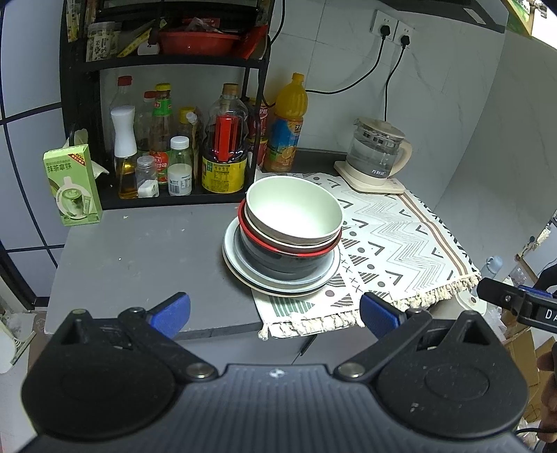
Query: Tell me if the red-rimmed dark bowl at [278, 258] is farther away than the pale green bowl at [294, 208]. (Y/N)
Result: N
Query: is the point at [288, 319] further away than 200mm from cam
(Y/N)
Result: Y
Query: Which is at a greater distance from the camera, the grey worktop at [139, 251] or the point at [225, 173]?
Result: the point at [225, 173]
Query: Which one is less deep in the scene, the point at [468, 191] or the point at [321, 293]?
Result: the point at [321, 293]
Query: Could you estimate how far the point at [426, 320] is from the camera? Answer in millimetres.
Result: 81mm
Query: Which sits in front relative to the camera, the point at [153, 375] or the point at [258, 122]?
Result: the point at [153, 375]
